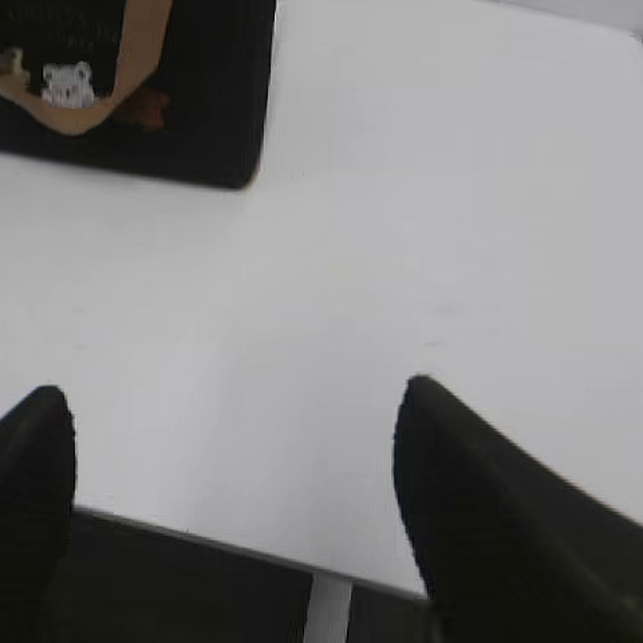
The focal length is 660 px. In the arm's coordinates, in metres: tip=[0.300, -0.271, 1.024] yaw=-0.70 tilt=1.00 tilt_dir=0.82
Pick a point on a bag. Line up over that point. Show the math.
Bag: at (202, 79)
Going straight down, the gripper lands at: (195, 618)
Gap right in the picture: about -0.005 m
Gap up in the picture: about 0.279 m
Picture right, in the arm's axes = (cos(yaw), sin(yaw)) = (cos(-0.70), sin(-0.70)) = (0.765, -0.644)
Picture up, in the arm's axes = (-sin(yaw), cos(yaw)) = (0.644, 0.765)
Move = gap right * picture right + gap up * picture up = -0.005 * (0.765, -0.644) + 0.279 * (0.644, 0.765) = (0.176, 0.217) m
Goal = tip + move = (0.300, -0.271) + (0.176, 0.217) = (0.476, -0.054) m
Distance to move = sqrt(0.176^2 + 0.217^2) = 0.279 m
Lined up to begin with (within 0.02 m)? 0.279 >= 0.02, so no
